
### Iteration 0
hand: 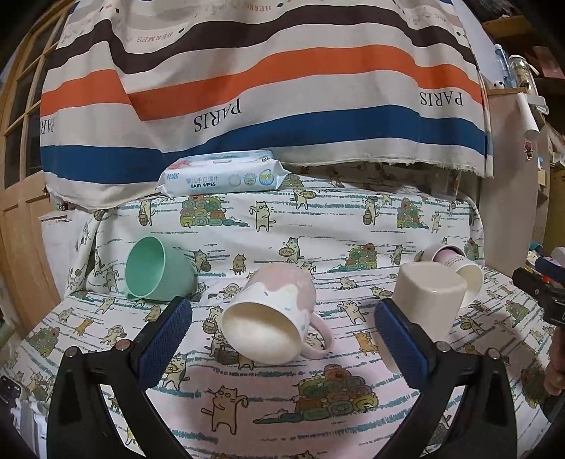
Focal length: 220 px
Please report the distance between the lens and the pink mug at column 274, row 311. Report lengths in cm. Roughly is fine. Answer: 18 cm
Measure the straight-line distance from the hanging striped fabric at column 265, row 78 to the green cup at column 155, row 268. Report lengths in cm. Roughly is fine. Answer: 39 cm
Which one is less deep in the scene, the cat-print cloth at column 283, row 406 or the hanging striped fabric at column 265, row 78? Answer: The cat-print cloth

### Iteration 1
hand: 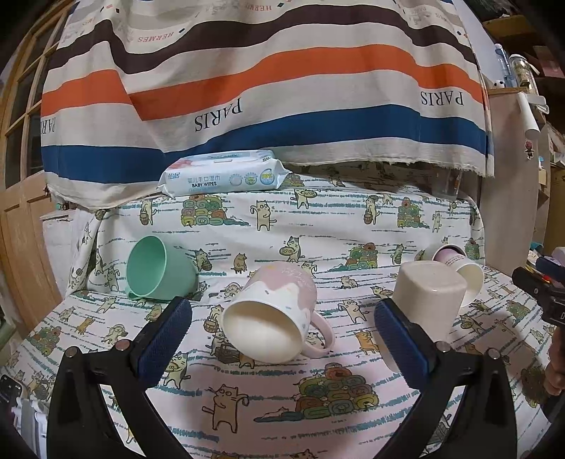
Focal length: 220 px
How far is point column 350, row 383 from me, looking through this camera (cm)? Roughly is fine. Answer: 17 cm
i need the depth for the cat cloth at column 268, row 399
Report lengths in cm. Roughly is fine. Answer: 15 cm
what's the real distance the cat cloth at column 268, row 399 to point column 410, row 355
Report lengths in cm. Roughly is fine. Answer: 15 cm
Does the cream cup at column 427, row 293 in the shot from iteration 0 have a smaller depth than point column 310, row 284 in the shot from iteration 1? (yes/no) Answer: Yes
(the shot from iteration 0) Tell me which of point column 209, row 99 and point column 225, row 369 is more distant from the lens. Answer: Point column 209, row 99
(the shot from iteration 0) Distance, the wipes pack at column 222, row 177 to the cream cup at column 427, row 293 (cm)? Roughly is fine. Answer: 31 cm
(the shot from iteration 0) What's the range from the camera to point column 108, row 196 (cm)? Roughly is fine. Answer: 28 cm
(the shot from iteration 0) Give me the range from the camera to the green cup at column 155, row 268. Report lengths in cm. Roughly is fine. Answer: 30 cm
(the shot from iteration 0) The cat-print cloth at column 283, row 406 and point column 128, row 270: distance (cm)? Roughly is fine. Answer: 28 cm
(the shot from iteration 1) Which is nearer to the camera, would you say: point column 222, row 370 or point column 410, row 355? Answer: Point column 410, row 355
